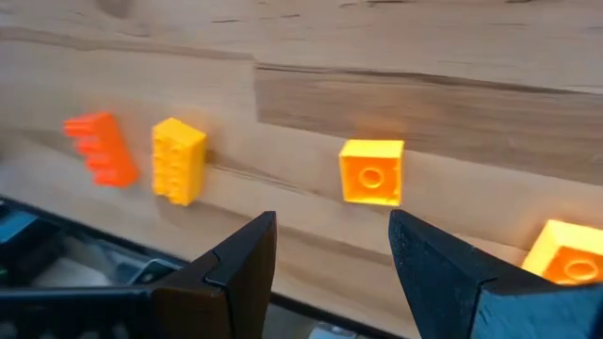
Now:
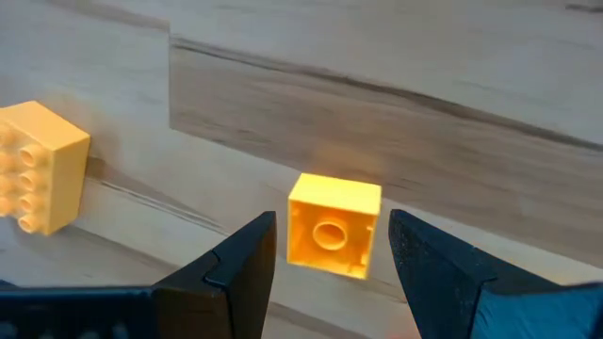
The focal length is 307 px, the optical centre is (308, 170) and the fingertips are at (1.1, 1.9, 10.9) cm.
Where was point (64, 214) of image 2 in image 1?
[194, 190]
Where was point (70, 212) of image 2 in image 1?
[197, 189]
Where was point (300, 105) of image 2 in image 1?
[341, 94]
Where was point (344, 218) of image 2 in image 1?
[379, 164]
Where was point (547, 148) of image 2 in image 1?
[519, 97]
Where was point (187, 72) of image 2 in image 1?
[265, 83]
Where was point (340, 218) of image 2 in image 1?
[376, 164]
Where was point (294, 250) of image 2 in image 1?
[348, 192]
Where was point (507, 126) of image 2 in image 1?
[484, 86]
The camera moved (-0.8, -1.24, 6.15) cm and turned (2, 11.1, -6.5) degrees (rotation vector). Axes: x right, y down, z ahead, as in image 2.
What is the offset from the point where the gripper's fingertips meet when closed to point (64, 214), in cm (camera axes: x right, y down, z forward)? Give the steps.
Match in image 1: (194, 190)
Lens distortion: small
With the camera's turn undone = (194, 190) rotated by (-2, -11.1, 6.5) degrees = (117, 185)
Disparity in x = 117 - 64 = 53 px
Pixels from centre = 117 - 308 = -191 px
Depth = (focal length · move right - pixels from centre · move ahead) / disparity = (307 · (-0.8) - (-191) · 6.15) / 53 = (-245.6 - (-1174.65)) / 53 = 929.05 / 53 = 17.5 cm
Right of the camera ≈ -14.1 cm
Down from the camera ≈ 2.5 cm
From the fingertips = (right, down, depth) - fingertips = (-14.1, 2.5, 17.5) - (1.1, 1.9, 10.9) = (-15.2, 0.6, 6.6) cm
Between the fingers? no
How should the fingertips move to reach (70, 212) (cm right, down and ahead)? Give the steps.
Match in image 1: (197, 189)
Lens distortion: small
With the camera's turn undone = (197, 189) rotated by (-2, -11.1, 6.5) degrees = (121, 185)
Disparity in x = 121 - 70 = 51 px
Pixels from centre = 121 - 308 = -187 px
Depth = (focal length · move right - pixels from centre · move ahead) / disparity = (307 · (-0.8) - (-187) · 6.15) / 51 = (-245.6 - (-1150.05)) / 51 = 904.45 / 51 = 17.7 cm
Right of the camera ≈ -13.9 cm
Down from the camera ≈ 2.4 cm
From the fingertips = (right, down, depth) - fingertips = (-13.9, 2.4, 17.7) - (1.1, 1.9, 10.9) = (-15.0, 0.5, 6.8) cm
Between the fingers? no
